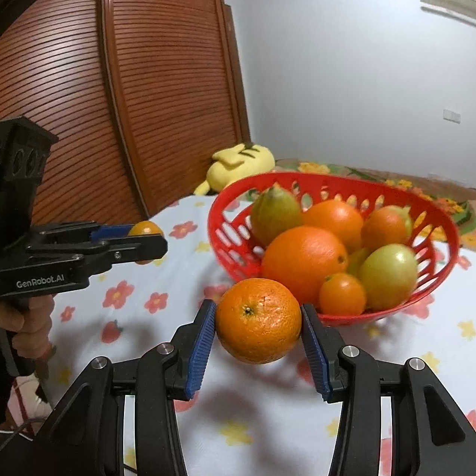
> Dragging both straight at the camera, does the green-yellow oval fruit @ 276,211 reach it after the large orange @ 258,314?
yes
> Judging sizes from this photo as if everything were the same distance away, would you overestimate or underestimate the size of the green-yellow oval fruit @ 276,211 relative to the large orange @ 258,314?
underestimate
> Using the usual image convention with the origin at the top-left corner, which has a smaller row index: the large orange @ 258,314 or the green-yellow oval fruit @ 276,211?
the green-yellow oval fruit
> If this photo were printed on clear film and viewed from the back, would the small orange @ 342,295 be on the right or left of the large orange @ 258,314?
left
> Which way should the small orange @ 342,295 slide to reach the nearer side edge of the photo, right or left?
right
